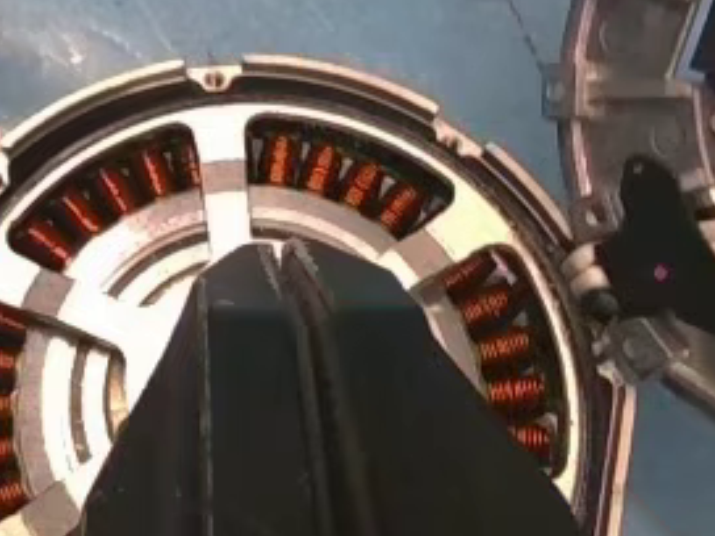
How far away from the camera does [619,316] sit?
0.140 meters

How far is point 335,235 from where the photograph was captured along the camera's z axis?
0.145 metres

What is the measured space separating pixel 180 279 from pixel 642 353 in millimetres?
59

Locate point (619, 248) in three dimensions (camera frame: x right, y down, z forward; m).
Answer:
(0.032, -0.003, 0.139)

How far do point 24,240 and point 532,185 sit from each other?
0.069 m

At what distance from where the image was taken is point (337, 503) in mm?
65

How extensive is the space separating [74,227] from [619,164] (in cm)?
7.2

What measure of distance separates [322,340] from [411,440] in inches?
0.45

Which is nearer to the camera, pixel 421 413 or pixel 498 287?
pixel 421 413

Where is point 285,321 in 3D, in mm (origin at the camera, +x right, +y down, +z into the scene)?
(-6, 4, 80)

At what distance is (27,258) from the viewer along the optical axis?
0.448ft

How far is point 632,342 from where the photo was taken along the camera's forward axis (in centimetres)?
13.9

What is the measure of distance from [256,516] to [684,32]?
0.310 feet

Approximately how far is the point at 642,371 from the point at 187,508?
85mm

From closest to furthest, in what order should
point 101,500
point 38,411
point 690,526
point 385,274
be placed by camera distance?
point 101,500 < point 385,274 < point 38,411 < point 690,526

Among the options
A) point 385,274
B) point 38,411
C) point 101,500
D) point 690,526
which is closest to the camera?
point 101,500

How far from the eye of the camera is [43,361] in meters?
0.132

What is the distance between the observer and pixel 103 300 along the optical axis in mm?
134

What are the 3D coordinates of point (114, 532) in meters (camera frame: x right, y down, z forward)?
(-0.015, 0.017, 0.066)

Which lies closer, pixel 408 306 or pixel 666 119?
pixel 408 306

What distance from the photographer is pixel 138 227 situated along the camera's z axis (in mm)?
140

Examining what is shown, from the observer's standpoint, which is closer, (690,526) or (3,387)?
(3,387)

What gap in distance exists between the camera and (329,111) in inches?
5.73
